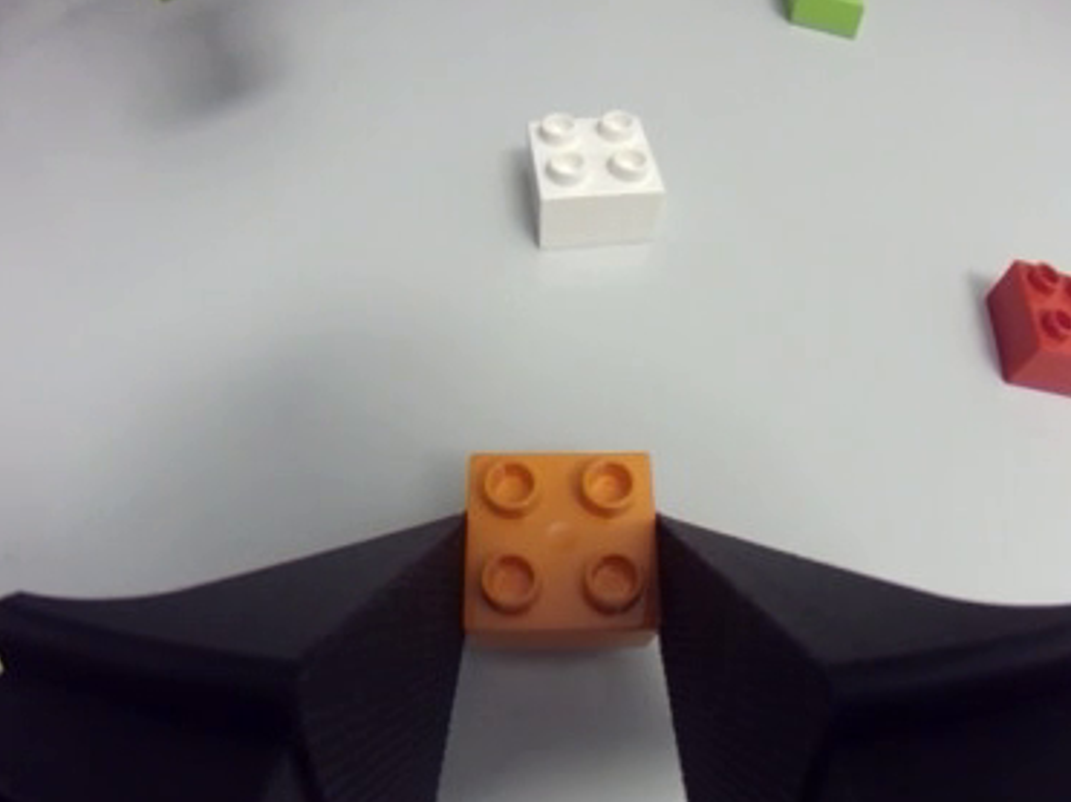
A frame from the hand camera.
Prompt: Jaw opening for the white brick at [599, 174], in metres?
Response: 0.033 metres

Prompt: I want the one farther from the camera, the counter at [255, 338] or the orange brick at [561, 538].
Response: the counter

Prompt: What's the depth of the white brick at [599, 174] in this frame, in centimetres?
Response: Roughly 16.0 centimetres from the viewpoint.

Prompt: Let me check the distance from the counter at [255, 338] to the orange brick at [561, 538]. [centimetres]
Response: I'd say 9.9 centimetres.

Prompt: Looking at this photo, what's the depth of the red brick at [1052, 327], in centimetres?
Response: Close to 14.2 centimetres.

